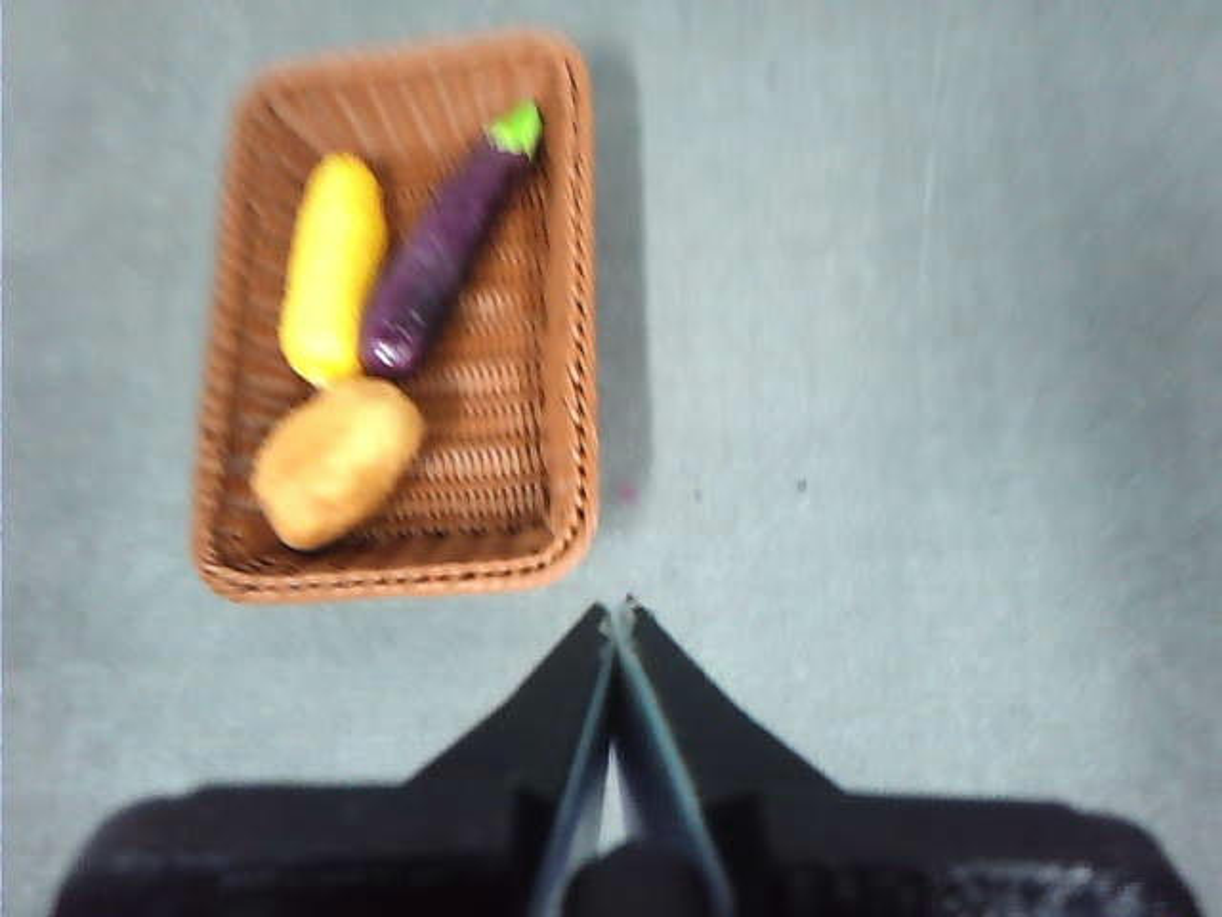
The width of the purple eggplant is 3.4cm.
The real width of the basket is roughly 19.2cm.
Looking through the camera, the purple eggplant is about 43.7cm away.
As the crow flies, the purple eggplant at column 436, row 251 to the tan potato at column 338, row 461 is 11.9cm.
